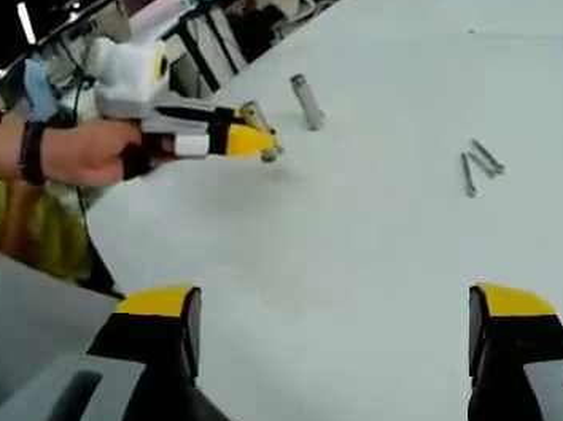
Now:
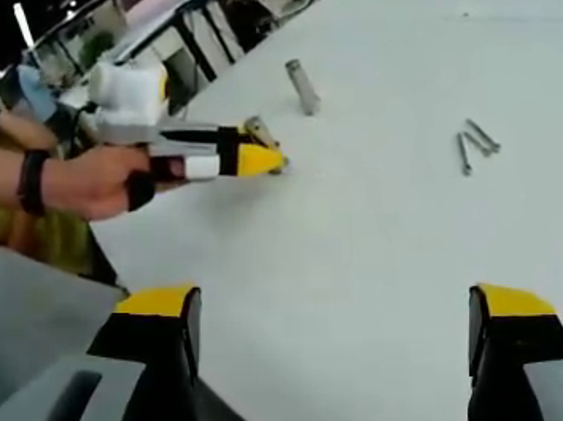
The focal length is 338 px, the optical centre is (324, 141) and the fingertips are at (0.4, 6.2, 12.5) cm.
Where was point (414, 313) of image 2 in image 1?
[414, 326]
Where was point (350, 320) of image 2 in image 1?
[351, 332]
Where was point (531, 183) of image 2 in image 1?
[535, 204]
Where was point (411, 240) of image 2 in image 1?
[413, 258]
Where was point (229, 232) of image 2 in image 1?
[229, 234]
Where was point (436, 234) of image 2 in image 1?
[439, 253]
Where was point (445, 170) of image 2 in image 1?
[449, 190]
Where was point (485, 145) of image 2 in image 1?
[490, 166]
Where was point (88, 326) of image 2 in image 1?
[87, 330]
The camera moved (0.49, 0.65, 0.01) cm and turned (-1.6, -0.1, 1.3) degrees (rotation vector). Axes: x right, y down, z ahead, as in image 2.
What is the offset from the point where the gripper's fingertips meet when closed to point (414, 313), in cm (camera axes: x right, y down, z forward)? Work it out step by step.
In image 1: (414, 326)
Lens distortion: too large to triangulate
Depth ≈ 18.8 cm
Right of the camera ≈ 5.7 cm
Down from the camera ≈ 10.9 cm
Offset = (right, down, depth) − fingertips = (5.7, 10.9, 18.8) − (0.4, 6.2, 12.5) = (5.3, 4.7, 6.3) cm
Would closing now pinch that exact spot? no
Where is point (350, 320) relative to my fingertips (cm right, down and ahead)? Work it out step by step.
In image 1: (351, 332)
Lens distortion: too large to triangulate
Depth ≈ 20.1 cm
Right of the camera ≈ 1.7 cm
Down from the camera ≈ 11.9 cm
Offset = (right, down, depth) − fingertips = (1.7, 11.9, 20.1) − (0.4, 6.2, 12.5) = (1.3, 5.7, 7.6) cm
Would closing now pinch that exact spot? no
